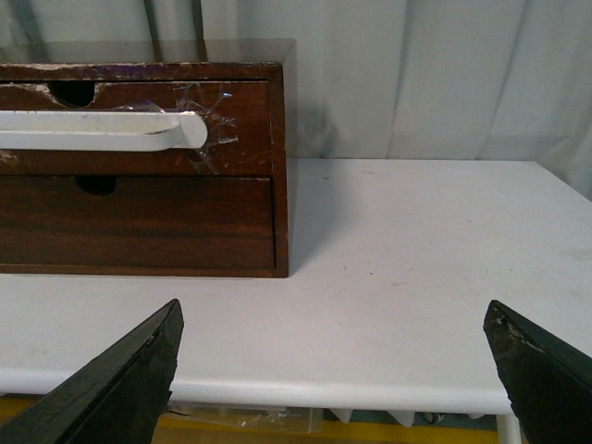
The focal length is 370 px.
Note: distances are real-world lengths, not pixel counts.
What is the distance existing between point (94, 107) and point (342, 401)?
31.1 cm

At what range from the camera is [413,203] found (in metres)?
0.54

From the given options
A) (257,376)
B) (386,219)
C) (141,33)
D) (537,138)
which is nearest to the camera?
(257,376)

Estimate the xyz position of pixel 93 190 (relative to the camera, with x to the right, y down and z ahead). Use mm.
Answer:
(-194, -35, 351)

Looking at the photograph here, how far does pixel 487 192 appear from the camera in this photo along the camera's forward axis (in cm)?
56.1

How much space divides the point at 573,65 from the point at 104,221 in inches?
27.43

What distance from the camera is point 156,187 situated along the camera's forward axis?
0.34m

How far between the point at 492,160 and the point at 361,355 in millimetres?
521

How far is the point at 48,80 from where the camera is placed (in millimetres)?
299

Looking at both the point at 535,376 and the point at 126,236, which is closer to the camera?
the point at 535,376

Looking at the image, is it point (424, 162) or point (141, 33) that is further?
point (424, 162)

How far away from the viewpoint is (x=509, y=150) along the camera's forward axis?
25.74 inches

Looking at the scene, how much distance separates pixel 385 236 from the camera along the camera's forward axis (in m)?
0.47

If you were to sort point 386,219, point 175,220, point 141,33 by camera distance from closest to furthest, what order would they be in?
point 175,220 < point 386,219 < point 141,33

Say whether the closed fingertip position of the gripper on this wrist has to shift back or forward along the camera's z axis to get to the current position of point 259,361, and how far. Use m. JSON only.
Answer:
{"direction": "forward", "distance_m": 0.206}

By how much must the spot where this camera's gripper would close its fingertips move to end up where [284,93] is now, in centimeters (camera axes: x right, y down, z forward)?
(-1.8, -12.8, 19.3)

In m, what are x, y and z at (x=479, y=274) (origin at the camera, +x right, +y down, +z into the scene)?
(0.200, 0.052, 0.400)

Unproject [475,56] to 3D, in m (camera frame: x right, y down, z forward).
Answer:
(0.278, -0.263, 0.565)

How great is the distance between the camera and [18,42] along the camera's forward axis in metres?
0.58

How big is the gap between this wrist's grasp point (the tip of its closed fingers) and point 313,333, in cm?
24.2

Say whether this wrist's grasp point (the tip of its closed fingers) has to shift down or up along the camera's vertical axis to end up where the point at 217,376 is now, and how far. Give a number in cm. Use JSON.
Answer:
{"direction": "down", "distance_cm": 9.8}

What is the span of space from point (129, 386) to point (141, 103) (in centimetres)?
27.9

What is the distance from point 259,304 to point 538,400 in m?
0.30

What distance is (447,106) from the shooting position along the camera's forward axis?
0.61 metres

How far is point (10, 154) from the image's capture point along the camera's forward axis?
0.33m

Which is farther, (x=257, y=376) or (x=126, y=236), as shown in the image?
(x=126, y=236)

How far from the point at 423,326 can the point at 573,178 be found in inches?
20.76
